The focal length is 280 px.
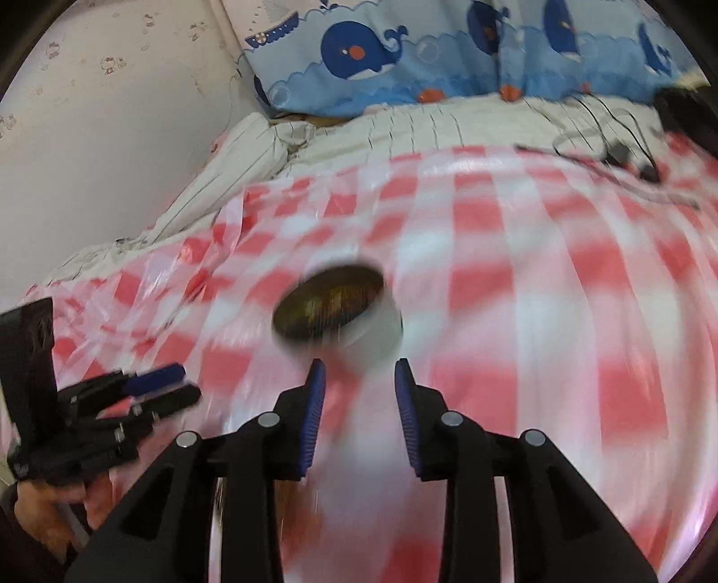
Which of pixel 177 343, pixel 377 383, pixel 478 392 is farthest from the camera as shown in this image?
pixel 177 343

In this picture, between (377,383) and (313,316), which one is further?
(313,316)

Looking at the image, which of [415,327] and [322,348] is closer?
[322,348]

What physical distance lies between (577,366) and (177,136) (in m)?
1.12

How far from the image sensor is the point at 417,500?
4.72 inches

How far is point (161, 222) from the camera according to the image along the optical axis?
533 millimetres

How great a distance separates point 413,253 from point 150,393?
0.28m

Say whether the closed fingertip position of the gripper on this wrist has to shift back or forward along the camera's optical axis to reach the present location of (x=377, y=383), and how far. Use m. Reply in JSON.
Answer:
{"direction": "forward", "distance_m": 0.060}

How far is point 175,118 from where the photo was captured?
2.207 feet

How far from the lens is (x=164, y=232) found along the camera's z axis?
0.52 m

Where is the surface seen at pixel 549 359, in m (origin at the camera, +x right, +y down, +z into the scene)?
(0.115, 0.036, 0.138)

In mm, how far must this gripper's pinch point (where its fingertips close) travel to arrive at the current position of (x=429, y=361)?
64

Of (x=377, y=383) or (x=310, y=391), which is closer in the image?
(x=310, y=391)

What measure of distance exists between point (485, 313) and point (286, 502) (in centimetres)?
18.7

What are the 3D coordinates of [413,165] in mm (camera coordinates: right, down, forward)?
(88, -223, 410)

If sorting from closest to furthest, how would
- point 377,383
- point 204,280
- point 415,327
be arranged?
1. point 377,383
2. point 415,327
3. point 204,280

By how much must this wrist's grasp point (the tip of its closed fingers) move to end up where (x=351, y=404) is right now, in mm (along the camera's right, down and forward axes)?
(-7, 36, 57)

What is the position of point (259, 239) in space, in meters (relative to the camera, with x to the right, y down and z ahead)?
(-0.165, -0.100, 0.421)

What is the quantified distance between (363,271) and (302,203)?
305 mm

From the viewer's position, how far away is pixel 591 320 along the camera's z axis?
136mm

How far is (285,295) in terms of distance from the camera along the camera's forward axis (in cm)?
24.1

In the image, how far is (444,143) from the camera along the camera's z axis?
0.48 meters

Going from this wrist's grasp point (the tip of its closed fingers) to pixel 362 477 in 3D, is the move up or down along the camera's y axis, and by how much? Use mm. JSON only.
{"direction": "down", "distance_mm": 68}

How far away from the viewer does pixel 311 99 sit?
2.370ft

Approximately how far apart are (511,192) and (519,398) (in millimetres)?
260

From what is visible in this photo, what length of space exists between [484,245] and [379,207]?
18.0 centimetres

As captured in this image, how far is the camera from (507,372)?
147 millimetres
